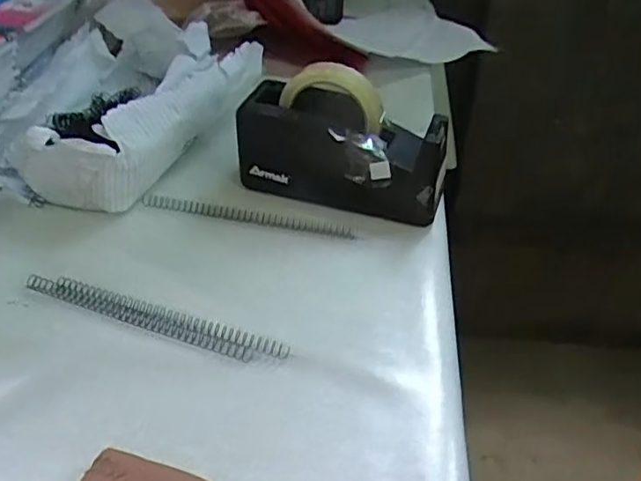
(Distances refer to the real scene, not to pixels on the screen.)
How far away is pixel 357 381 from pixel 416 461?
0.08m

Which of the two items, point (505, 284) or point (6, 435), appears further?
point (505, 284)

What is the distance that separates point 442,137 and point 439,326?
0.583 ft

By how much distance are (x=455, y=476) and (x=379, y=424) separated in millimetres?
62

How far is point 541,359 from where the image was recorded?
156.0 cm

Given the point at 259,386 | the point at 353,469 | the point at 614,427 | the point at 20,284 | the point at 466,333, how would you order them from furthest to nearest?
1. the point at 466,333
2. the point at 614,427
3. the point at 20,284
4. the point at 259,386
5. the point at 353,469

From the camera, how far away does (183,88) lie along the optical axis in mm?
637

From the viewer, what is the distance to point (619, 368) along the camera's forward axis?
156.9 cm

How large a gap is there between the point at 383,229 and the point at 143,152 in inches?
9.59

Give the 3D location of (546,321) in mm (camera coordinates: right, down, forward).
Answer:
(607, 217, 1609)

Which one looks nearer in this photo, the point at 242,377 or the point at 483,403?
the point at 242,377

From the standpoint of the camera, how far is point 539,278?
4.991 ft

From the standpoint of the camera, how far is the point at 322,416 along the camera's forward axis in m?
0.43

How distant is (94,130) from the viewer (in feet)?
1.92

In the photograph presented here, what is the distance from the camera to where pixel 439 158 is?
0.56 metres

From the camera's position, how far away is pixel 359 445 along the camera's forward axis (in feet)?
1.37

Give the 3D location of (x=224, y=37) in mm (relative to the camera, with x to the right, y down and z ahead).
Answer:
(-134, -284, 852)

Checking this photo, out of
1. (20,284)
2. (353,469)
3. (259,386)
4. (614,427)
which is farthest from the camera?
(614,427)

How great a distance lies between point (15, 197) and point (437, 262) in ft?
1.38

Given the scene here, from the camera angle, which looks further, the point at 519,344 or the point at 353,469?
the point at 519,344

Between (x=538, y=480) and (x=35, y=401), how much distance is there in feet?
3.83

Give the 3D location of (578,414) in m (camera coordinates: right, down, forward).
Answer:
(0.626, 0.421, 1.446)

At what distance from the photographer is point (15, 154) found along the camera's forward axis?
0.57 m
